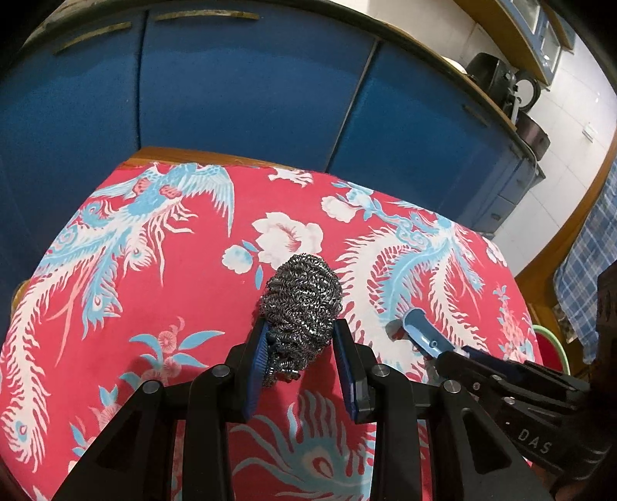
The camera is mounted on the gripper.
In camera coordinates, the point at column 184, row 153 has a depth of 9.4 inches.
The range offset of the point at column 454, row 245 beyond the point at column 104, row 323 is 6.1 inches.
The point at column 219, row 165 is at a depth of 9.1 inches.
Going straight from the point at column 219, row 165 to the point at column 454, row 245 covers 11.7 inches.
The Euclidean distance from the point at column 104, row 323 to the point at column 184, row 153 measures 8.6 inches.
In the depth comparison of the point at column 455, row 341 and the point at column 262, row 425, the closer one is the point at column 262, row 425.
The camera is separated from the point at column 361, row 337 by 5.9 inches.
